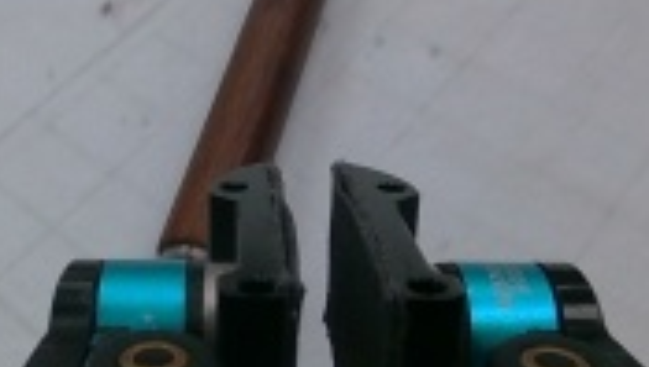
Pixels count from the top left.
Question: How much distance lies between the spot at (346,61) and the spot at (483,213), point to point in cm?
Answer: 5.4 cm

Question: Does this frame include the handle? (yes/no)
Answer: yes

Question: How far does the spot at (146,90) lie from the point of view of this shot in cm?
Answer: 19.9 cm

